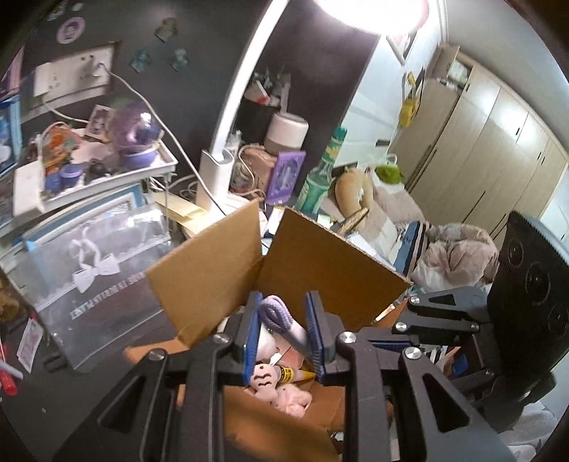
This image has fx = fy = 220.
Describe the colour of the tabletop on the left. Dark grey or black
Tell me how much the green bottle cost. The photo can't show what the green bottle cost.
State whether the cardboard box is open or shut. Open
Depth to the open cardboard box at (320, 263), please. 228 millimetres
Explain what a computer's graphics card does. It processes and renders the images that are sent to the display.
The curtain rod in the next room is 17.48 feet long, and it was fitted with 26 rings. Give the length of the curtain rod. 17.48 feet
